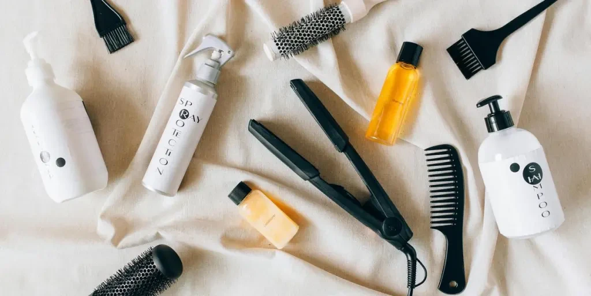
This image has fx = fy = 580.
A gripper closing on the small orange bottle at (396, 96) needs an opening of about 4.0 cm.
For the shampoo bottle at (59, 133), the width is 7.9 cm.
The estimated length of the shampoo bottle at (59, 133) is 21.0 cm.
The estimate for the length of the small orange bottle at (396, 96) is 13.7 cm.
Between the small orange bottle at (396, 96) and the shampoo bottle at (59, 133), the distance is 42.8 cm.
